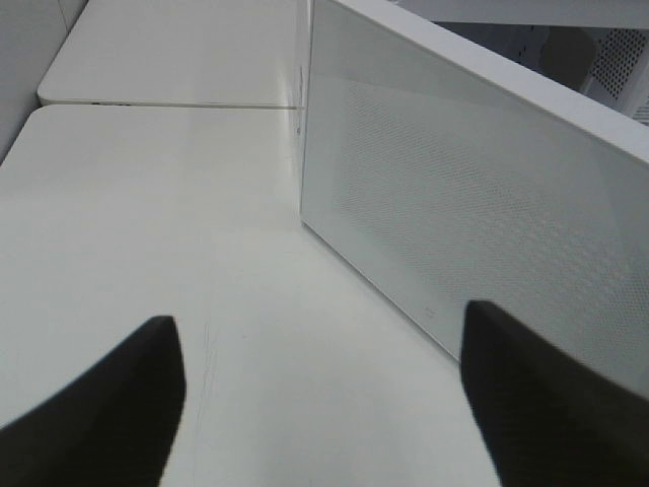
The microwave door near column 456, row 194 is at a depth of 35.5 cm.
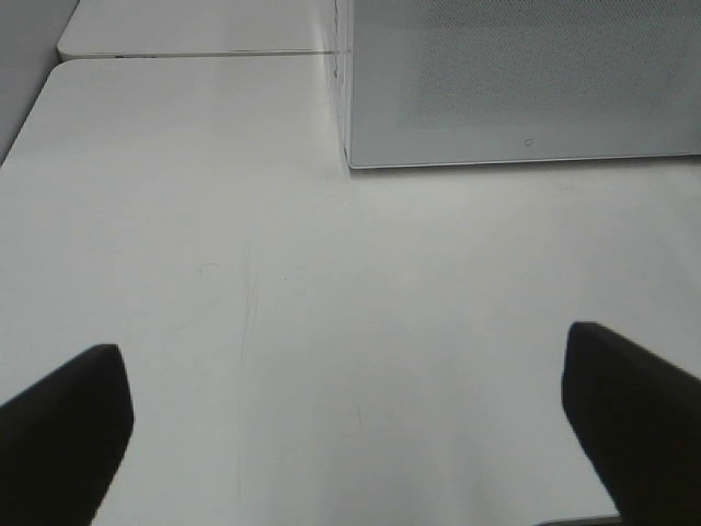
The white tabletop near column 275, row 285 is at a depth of 46.1 cm.
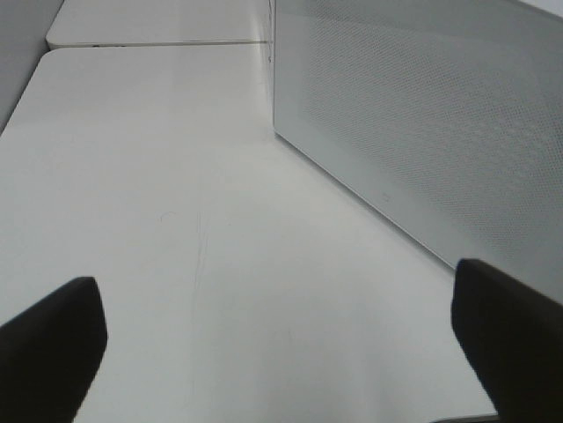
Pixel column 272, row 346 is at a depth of 37.8 cm.
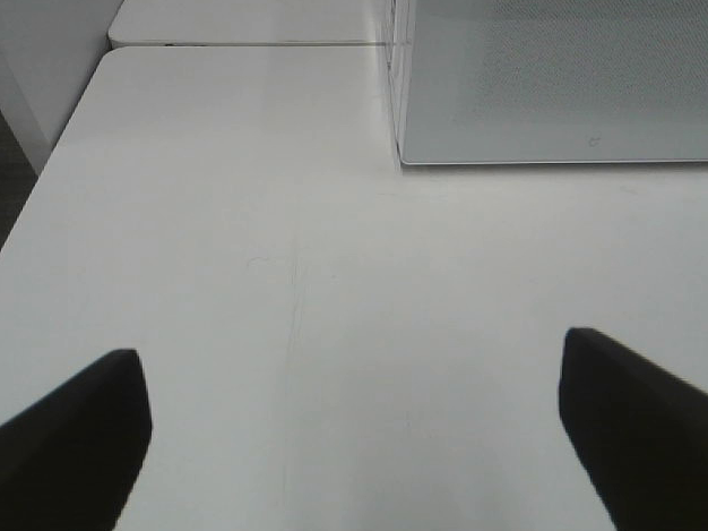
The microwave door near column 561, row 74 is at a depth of 46.0 cm.
